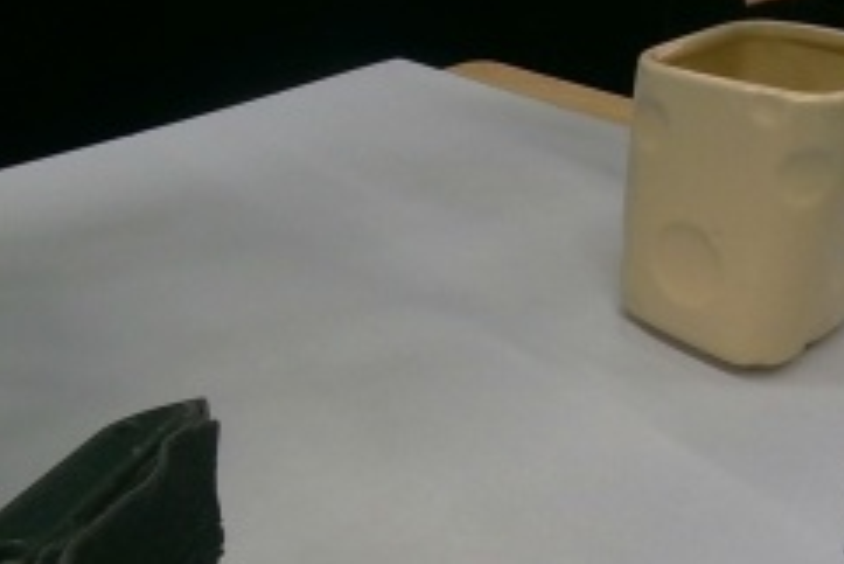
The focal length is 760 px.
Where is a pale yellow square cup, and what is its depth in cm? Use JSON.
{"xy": [775, 103], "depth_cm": 23.5}
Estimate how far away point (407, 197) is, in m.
0.45
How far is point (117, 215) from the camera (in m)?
0.45
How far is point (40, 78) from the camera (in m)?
0.65
